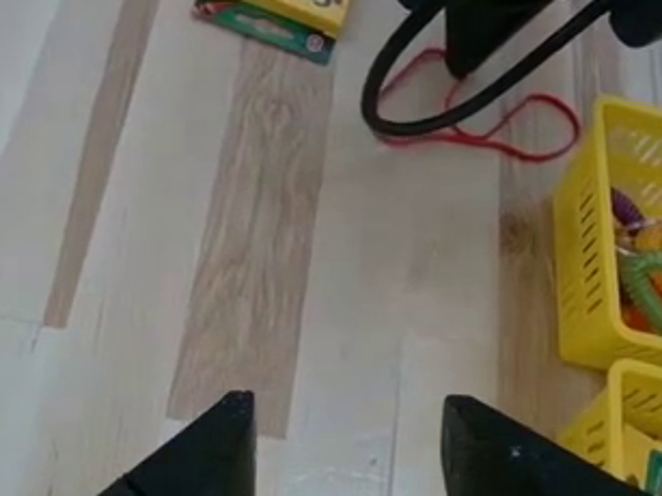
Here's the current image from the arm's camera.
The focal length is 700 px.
Of the pair the surface at (134, 262) and the surface at (430, 238), the one farther out is the surface at (430, 238).
In this image, the depth of the surface at (156, 93) is roughly 31.7 cm.
A straight line from the surface at (104, 149) to the surface at (348, 458) would be 16.4 cm long.
From the camera, the surface at (509, 225) is more distant than the surface at (348, 458) by 7.3 cm.
